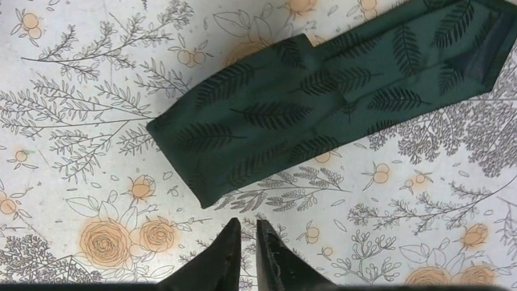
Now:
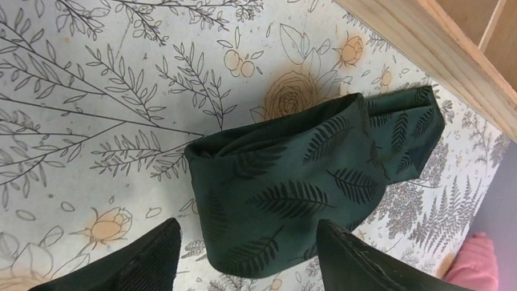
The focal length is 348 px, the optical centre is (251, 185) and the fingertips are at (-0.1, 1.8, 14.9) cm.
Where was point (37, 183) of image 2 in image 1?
[95, 166]
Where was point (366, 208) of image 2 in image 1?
[289, 132]
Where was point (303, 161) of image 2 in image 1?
[197, 108]
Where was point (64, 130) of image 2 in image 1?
[99, 134]
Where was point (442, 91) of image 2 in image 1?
out of view
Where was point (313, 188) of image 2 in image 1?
[216, 126]
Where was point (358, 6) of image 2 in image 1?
out of view
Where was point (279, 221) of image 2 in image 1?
[195, 156]
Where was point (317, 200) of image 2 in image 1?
[221, 134]
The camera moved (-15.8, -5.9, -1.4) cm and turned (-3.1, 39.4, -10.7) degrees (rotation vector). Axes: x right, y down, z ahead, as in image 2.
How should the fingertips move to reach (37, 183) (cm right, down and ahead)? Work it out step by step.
Match in image 1: (95, 166)
Lens distortion: small
Corrected for the turn = (95, 166) rotated by (3.1, -39.4, 10.7) degrees = (-430, 18)
Disparity in x = -430 − 37 = -467 px
Pixels from centre = -430 − 251 = -681 px
Depth = (focal length × move right − pixels from centre × move ahead) / disparity = (348 × (-15.8) − (-681) × (-1.4)) / (-467) = (-5498.4 − 953.4) / (-467) = -6451.8 / (-467) = 13.8 cm
Right of the camera = (x − centre x) × depth / focal length = (37 − 251) × 13.8 / 348 = -8.5 cm
Down from the camera = (y − centre y) × depth / focal length = (183 − 185) × 13.8 / 348 = -0.1 cm
Offset = (right, down, depth) − fingertips = (-8.5, -0.1, 13.8) − (-0.1, 1.8, 14.9) = (-8.4, -1.9, -1.1) cm
Between the fingers? no
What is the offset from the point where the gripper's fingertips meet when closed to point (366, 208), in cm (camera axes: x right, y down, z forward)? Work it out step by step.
Match in image 1: (289, 132)
Lens distortion: small
Corrected for the turn = (289, 132) rotated by (3.1, -39.4, 10.7) degrees = (39, 84)
Disparity in x = 39 − 366 = -327 px
Pixels from centre = 39 − 251 = -212 px
Depth = (focal length × move right − pixels from centre × move ahead) / disparity = (348 × (-15.8) − (-212) × (-1.4)) / (-327) = (-5498.4 − 296.8) / (-327) = -5795.2 / (-327) = 17.7 cm
Right of the camera = (x − centre x) × depth / focal length = (366 − 251) × 17.7 / 348 = 5.8 cm
Down from the camera = (y − centre y) × depth / focal length = (208 − 185) × 17.7 / 348 = 1.2 cm
Offset = (right, down, depth) − fingertips = (5.8, 1.2, 17.7) − (-0.1, 1.8, 14.9) = (5.9, -0.6, 2.8) cm
Between the fingers? no
